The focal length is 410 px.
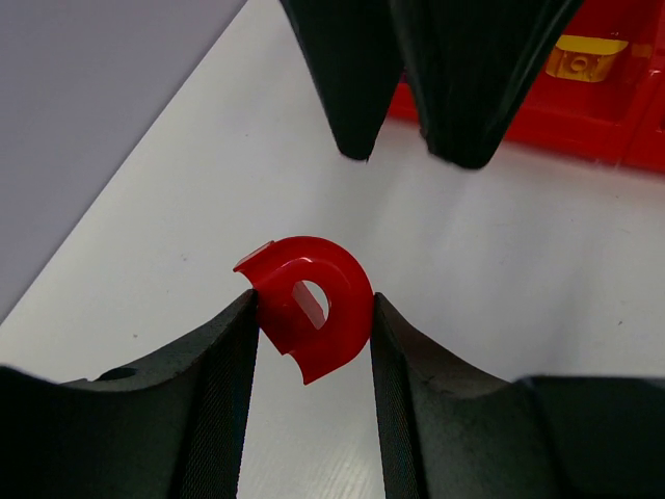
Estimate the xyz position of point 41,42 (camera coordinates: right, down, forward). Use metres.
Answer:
(-0.254, -0.184, 0.352)

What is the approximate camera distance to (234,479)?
4.35 inches

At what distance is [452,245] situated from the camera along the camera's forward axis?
0.339 m

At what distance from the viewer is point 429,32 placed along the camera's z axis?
2.98 inches

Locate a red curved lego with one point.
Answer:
[312,312]

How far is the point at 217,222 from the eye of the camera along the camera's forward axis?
0.397m

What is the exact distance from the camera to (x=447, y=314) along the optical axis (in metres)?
0.317

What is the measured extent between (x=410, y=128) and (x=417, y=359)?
1.138 feet

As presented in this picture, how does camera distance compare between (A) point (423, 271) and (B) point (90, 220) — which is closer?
(A) point (423, 271)

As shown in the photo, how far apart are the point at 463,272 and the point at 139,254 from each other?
305 mm

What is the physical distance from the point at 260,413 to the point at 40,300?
0.262m

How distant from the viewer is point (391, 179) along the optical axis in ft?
1.240

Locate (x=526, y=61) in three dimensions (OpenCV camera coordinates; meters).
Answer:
(0.039, -0.038, 0.080)

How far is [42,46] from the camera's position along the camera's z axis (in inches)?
13.95

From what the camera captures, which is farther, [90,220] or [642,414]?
[90,220]

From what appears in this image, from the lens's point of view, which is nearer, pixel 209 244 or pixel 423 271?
pixel 423 271

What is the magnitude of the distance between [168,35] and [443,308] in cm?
42.4

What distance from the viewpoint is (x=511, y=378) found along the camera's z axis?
0.288 meters
